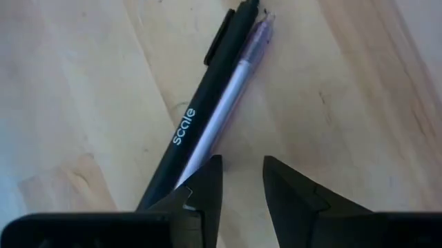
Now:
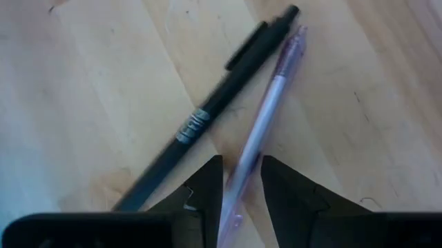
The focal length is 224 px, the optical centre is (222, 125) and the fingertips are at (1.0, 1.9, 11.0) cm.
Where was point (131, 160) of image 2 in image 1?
[95, 146]
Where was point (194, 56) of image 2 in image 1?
[165, 48]
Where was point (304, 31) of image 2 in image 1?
[271, 18]
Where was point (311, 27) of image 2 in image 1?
[279, 17]
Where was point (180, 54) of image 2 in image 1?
[151, 45]
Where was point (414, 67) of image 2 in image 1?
[377, 71]
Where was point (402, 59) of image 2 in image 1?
[367, 63]
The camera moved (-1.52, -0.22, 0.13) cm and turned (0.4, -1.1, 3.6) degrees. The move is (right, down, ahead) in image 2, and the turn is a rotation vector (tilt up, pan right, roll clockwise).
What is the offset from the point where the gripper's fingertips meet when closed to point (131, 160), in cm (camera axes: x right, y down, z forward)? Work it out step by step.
In image 1: (95, 146)
Lens distortion: small
Corrected for the turn = (95, 146) rotated by (-0.4, 1.1, -3.6) degrees = (102, 155)
Parallax in x = 102 − 131 = -29 px
Pixels from centre = 102 − 222 = -120 px
Depth = (focal length × move right − pixels from centre × move ahead) / parallax = (224 × (-1.52) − (-120) × 0.13) / (-29) = (-340.48 − (-15.6)) / (-29) = -324.88 / (-29) = 11.2 cm
Right of the camera = (x − centre x) × depth / focal length = (131 − 222) × 11.2 / 224 = -4.5 cm
Down from the camera = (y − centre y) × depth / focal length = (160 − 125) × 11.2 / 224 = 1.8 cm
Offset = (right, down, depth) − fingertips = (-4.5, 1.8, 11.2) − (1.0, 1.9, 11.0) = (-5.5, -0.1, 0.2) cm
Would closing now pinch that exact spot? no
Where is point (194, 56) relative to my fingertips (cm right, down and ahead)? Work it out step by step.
In image 1: (165, 48)
Lens distortion: small
Corrected for the turn = (165, 48) rotated by (-0.4, 1.1, -3.6) degrees = (165, 54)
Parallax in x = 165 − 194 = -29 px
Pixels from centre = 165 − 222 = -57 px
Depth = (focal length × move right − pixels from centre × move ahead) / parallax = (224 × (-1.52) − (-57) × 0.13) / (-29) = (-340.48 − (-7.41)) / (-29) = -333.07 / (-29) = 11.5 cm
Right of the camera = (x − centre x) × depth / focal length = (194 − 222) × 11.5 / 224 = -1.4 cm
Down from the camera = (y − centre y) × depth / focal length = (56 − 125) × 11.5 / 224 = -3.5 cm
Offset = (right, down, depth) − fingertips = (-1.4, -3.5, 11.5) − (1.0, 1.9, 11.0) = (-2.4, -5.4, 0.5) cm
Would closing now pinch that exact spot? no
